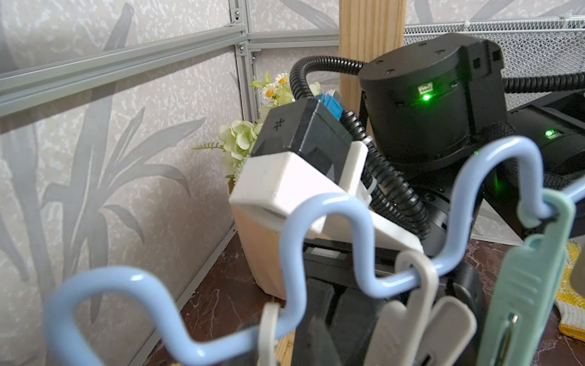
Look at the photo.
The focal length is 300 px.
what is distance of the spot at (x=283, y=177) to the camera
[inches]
4.1 inches
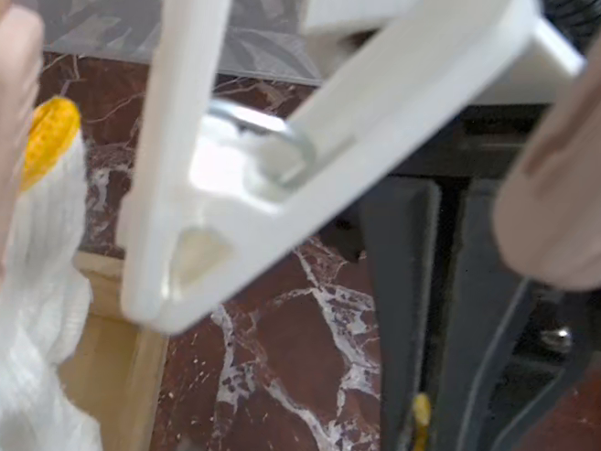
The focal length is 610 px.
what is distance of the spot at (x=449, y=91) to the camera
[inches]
3.9 inches
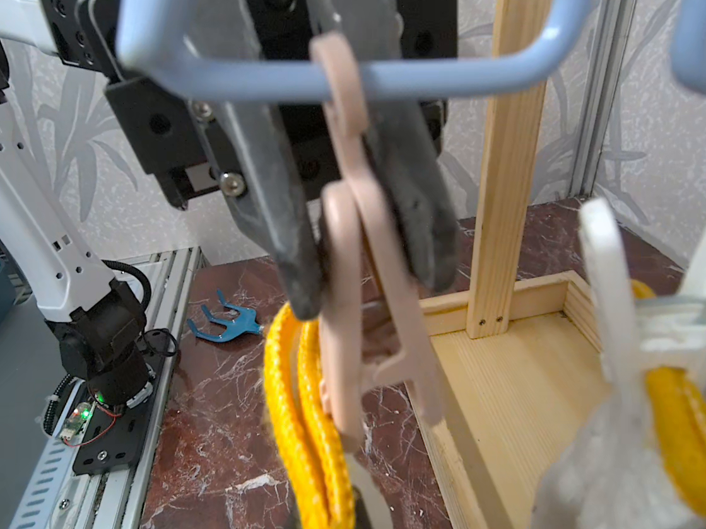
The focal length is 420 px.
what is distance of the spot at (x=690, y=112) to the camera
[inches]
23.8 inches
